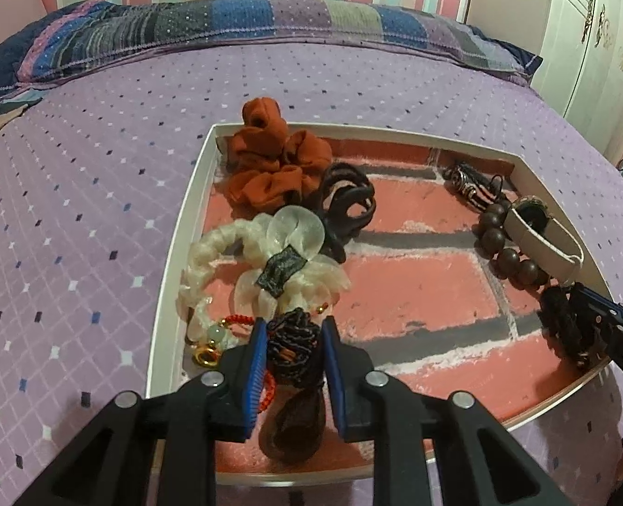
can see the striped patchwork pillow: yes
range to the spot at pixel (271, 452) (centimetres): 10.5
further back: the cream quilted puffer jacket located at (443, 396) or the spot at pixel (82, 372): not in frame
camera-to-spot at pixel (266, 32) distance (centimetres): 58.2
